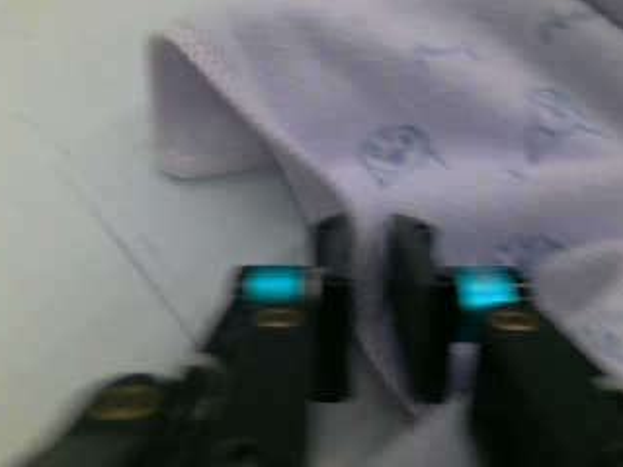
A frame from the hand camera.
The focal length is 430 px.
(1) How far is the surface at (323, 170) from me, looking through this camera (cm)? Just the number.
Solution: 9.9
(2) How far is the surface at (24, 405) from me, looking through this camera (cm)? Just the number.
Solution: 9.9
(3) How far is the surface at (26, 114) from me, looking through this camera (cm)? Just the number.
Solution: 13.5
(4) How far is the surface at (264, 106) from me, looking through this camera (cm)? Just the number.
Solution: 10.5
